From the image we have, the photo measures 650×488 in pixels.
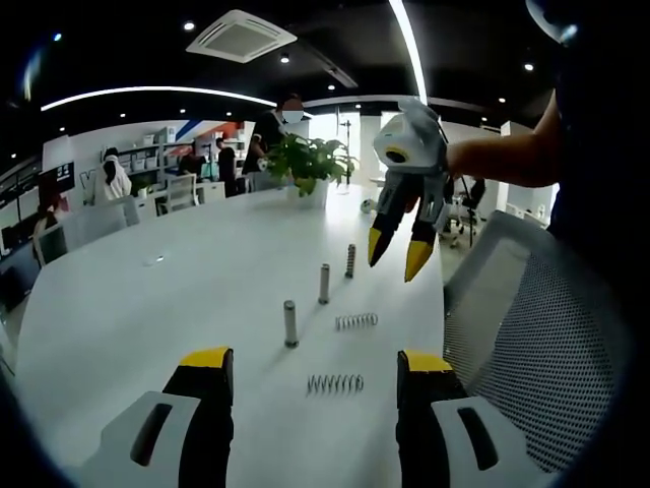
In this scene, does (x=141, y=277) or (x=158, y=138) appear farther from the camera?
(x=158, y=138)

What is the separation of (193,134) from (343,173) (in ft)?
17.087

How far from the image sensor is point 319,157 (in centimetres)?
79.1

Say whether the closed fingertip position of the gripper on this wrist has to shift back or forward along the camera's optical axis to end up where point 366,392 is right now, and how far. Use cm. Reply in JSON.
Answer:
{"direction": "forward", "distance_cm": 5.5}

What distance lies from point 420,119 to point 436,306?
263 mm

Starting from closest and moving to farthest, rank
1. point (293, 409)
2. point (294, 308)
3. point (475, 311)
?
1. point (293, 409)
2. point (294, 308)
3. point (475, 311)

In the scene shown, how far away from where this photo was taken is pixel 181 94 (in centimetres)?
316.7

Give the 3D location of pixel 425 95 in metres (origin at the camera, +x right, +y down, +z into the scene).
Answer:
(2.342, -3.538, 3.481)

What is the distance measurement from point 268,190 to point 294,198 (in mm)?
671

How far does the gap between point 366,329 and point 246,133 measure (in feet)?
20.563

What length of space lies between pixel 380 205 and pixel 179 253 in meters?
0.481

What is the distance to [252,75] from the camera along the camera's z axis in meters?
3.218

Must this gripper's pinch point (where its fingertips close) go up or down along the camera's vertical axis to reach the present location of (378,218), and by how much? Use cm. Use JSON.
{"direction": "up", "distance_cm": 10.2}

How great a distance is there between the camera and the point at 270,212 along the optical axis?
2.803 feet

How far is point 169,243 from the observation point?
0.532 meters

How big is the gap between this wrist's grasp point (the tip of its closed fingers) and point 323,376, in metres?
0.100

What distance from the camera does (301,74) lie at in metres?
3.525

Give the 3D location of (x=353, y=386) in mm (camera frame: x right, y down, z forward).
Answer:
(32, 130, 178)

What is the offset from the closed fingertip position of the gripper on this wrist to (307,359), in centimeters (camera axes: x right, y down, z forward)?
(-1.9, 5.7, 9.6)

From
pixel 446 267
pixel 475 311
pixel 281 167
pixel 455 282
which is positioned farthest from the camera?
pixel 446 267

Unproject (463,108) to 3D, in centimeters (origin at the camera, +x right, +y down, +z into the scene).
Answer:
(334.9, -337.7, 337.6)

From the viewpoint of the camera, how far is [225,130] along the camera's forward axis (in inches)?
183.23

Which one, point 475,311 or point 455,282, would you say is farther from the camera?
point 455,282

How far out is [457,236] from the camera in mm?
3365

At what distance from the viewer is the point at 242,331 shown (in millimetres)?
244

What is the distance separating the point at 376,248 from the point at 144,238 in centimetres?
76.6

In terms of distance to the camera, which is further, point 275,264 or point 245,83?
point 245,83
